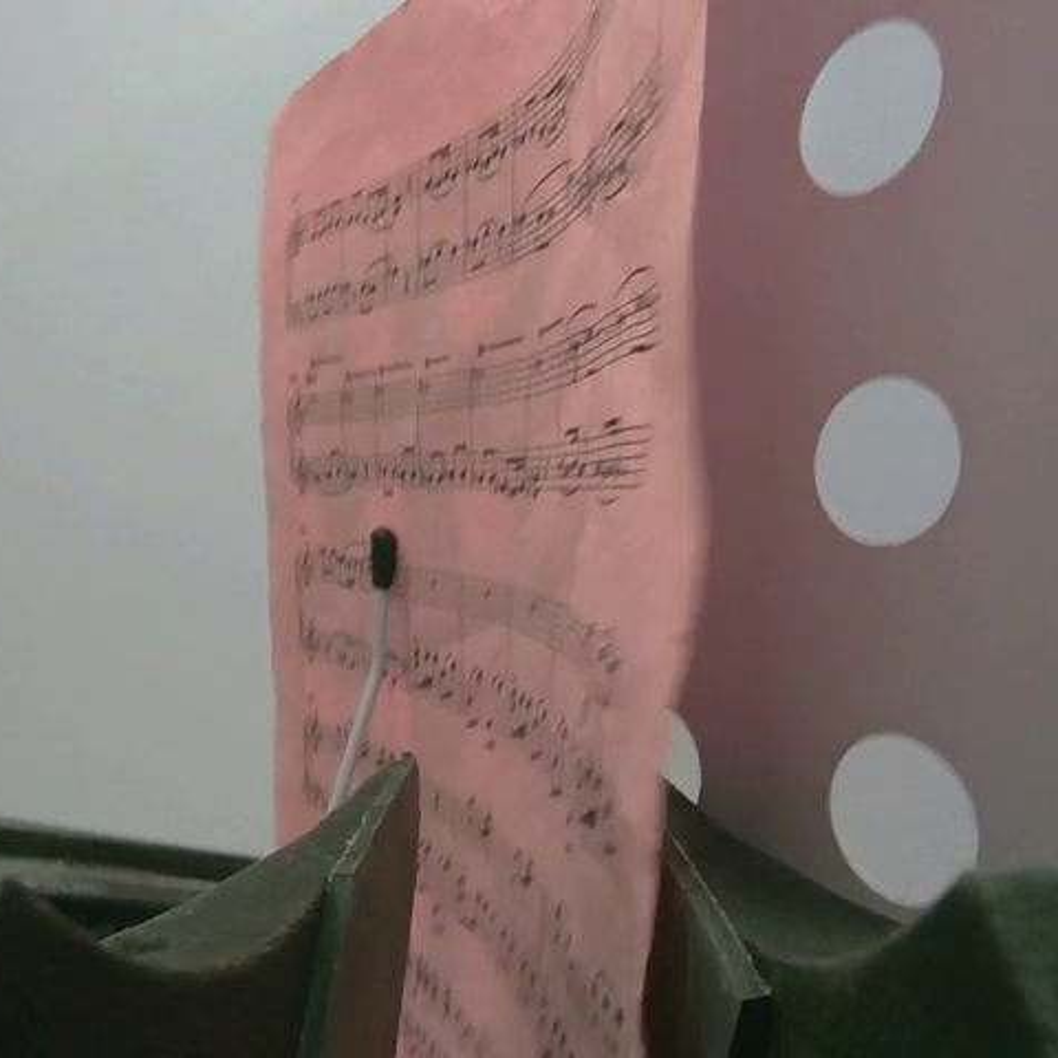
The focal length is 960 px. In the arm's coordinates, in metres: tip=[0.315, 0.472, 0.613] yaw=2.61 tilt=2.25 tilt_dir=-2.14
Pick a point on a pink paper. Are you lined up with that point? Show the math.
Pink paper: at (477, 391)
Going straight down, the gripper lands at: (515, 776)
Offset right in the image ≈ -0.002 m
Offset up in the image ≈ 0.017 m
Image right, in the arm's axes = (cos(yaw), sin(yaw)) = (cos(2.61), sin(2.61)) = (-0.862, 0.507)
Image up, in the arm's axes = (-sin(yaw), cos(yaw)) = (-0.507, -0.862)
Move = offset right × image right + offset up × image up = -0.002 × (-0.862, 0.507) + 0.017 × (-0.507, -0.862) = (-0.007, -0.016) m
Target = tip + move = (0.315, 0.472) + (-0.007, -0.016) = (0.308, 0.456) m
Length of the move = √((-0.007)² + (-0.016)²) = 0.017 m
Lined up (within 0.02 m)? 0.017 < 0.02, so yes
